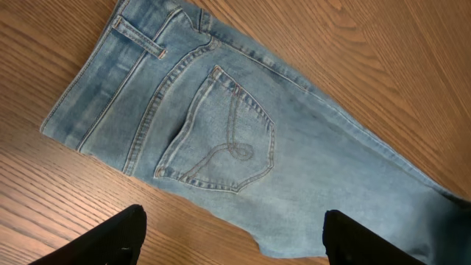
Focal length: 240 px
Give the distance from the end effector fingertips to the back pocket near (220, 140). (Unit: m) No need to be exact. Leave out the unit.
0.21
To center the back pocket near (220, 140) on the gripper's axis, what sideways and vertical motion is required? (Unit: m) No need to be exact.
left by 0.02, down by 0.07
